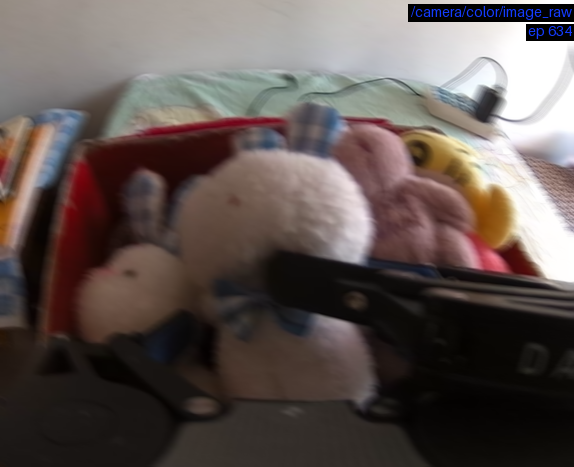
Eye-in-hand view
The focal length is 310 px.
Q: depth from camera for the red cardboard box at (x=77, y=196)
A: ~6.3 inches
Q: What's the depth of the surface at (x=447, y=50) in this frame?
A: ~21.5 inches
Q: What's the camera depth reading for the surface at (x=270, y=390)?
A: ~4.3 inches
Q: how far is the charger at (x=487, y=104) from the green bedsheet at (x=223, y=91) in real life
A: ~19.0 inches
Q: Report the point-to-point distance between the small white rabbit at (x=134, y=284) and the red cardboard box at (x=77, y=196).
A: ~3.2 inches
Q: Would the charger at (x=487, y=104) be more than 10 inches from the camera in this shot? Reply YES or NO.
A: YES
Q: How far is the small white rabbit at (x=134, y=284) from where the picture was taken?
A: ~5.1 inches
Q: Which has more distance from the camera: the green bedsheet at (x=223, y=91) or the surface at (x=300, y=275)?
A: the green bedsheet at (x=223, y=91)
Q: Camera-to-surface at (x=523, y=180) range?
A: ~18.3 inches
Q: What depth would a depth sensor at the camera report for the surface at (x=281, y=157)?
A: ~4.4 inches
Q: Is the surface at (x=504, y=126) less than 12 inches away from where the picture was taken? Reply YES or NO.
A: NO
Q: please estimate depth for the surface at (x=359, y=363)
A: ~4.3 inches
